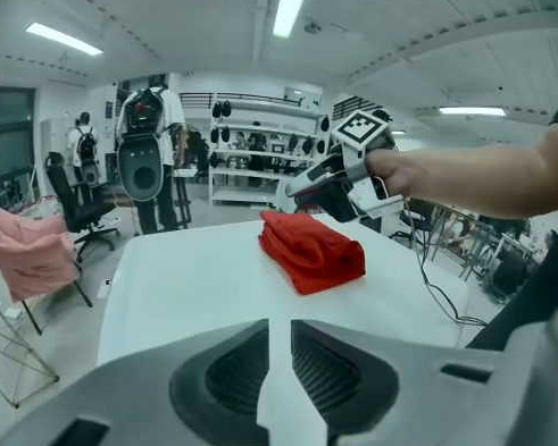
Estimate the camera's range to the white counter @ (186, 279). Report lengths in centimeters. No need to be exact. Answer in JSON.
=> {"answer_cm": 29}
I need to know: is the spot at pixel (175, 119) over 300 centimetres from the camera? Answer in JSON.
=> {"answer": false}
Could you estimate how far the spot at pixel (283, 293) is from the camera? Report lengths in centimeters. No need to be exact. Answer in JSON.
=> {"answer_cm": 29}
